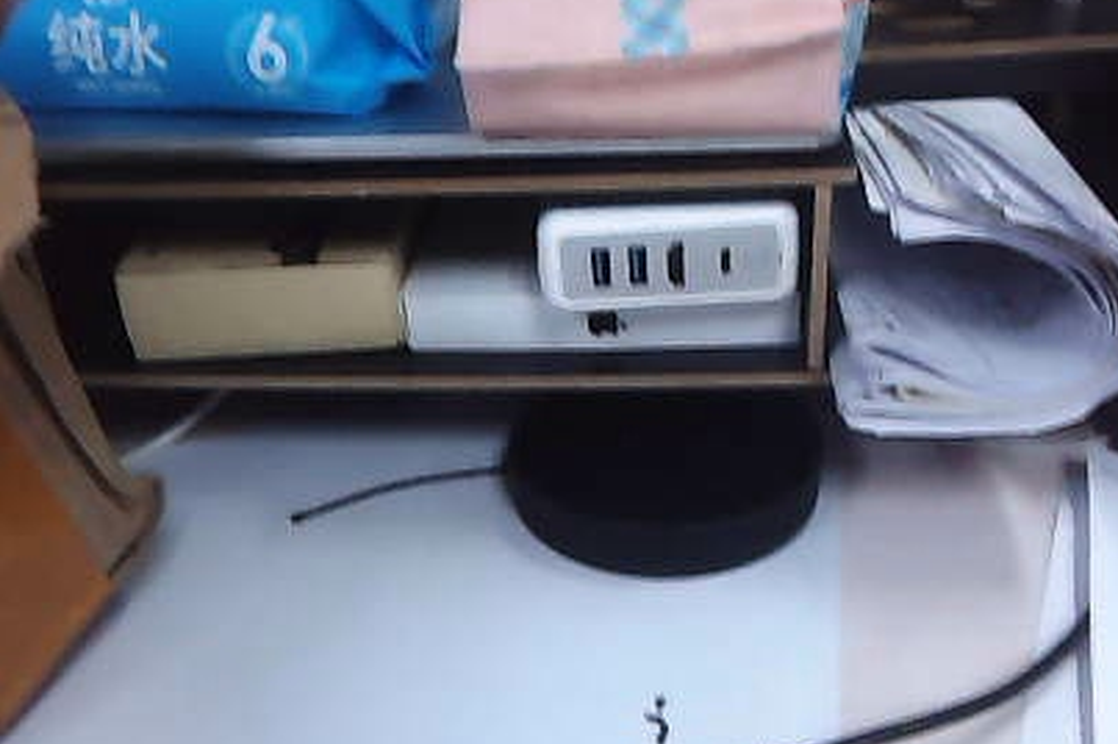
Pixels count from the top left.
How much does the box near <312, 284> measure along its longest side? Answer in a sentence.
I'd guess 93 mm.
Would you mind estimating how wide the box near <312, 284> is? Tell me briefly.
Roughly 39 mm.
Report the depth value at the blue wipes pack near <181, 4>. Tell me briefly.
Around 377 mm.
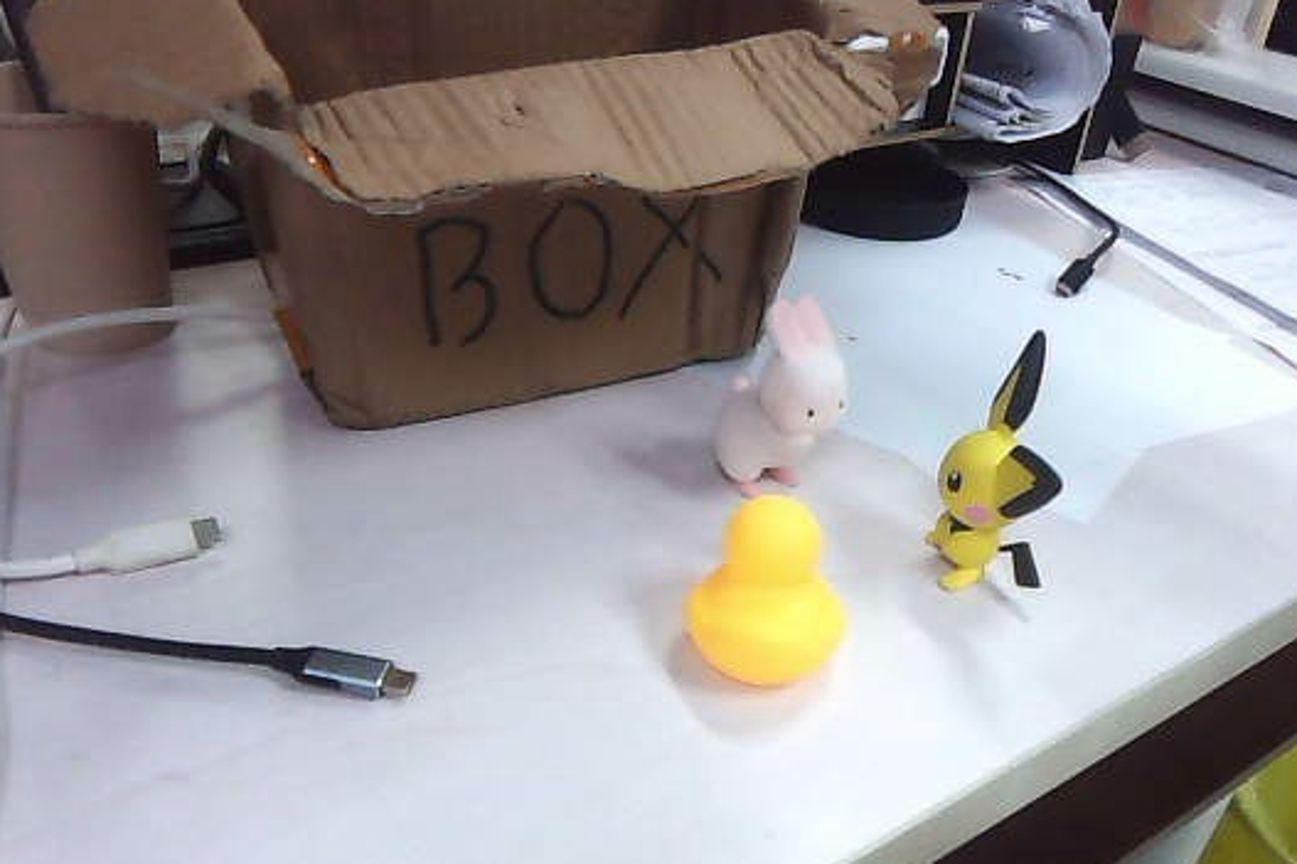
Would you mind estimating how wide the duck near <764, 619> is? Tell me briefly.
Roughly 38 mm.
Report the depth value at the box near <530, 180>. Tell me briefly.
Around 290 mm.
